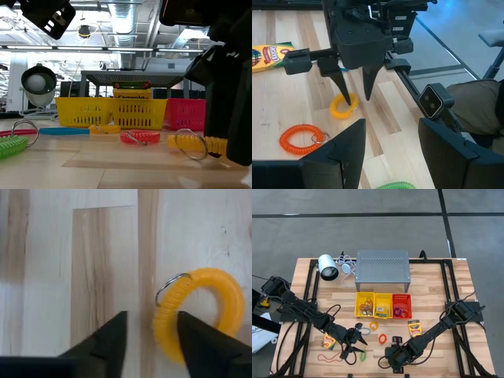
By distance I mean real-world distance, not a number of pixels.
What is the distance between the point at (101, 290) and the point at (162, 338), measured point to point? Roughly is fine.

Approx. 2in.

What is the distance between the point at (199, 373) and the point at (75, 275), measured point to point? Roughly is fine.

Approx. 3in.

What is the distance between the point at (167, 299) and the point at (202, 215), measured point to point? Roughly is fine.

Approx. 2in.

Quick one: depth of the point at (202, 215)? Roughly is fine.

Approx. 4in.

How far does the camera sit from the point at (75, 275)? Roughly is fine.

Approx. 5in.

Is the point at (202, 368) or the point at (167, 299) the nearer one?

The point at (202, 368).

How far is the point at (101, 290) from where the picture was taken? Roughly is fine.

Approx. 5in.

